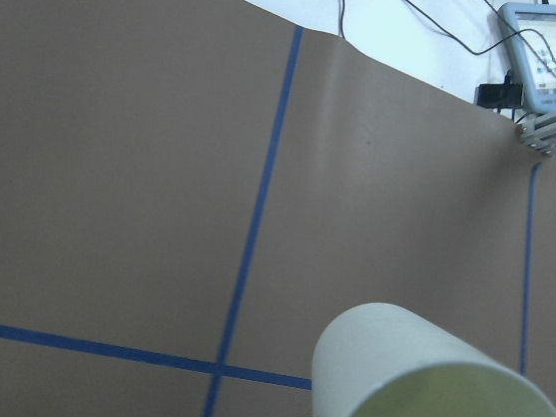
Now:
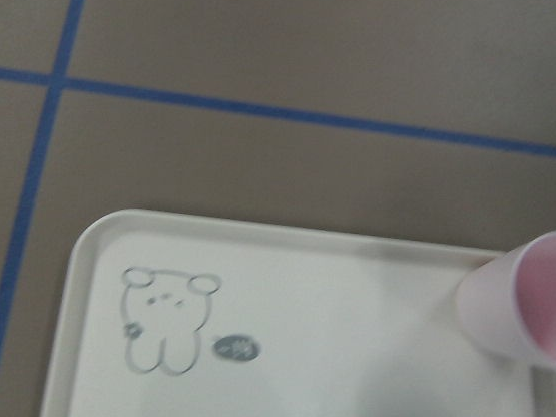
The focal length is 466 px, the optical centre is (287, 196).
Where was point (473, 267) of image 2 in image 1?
out of view
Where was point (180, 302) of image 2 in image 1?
out of view
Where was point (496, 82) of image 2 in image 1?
[157, 301]
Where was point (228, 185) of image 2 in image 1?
out of view
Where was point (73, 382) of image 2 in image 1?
out of view
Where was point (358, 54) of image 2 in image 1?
[29, 266]
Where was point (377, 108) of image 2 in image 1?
[32, 322]
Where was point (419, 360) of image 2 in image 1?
out of view
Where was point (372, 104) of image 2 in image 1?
[28, 318]
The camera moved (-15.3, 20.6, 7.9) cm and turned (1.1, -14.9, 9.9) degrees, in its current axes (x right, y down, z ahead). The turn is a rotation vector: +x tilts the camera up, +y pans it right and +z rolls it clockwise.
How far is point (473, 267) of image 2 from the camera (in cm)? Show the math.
Same point in image 1: out of view, so can't triangulate
Estimated depth ≈ 32.1 cm
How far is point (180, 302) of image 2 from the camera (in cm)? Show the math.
Same point in image 1: out of view, so can't triangulate
Estimated depth ≈ 29.3 cm
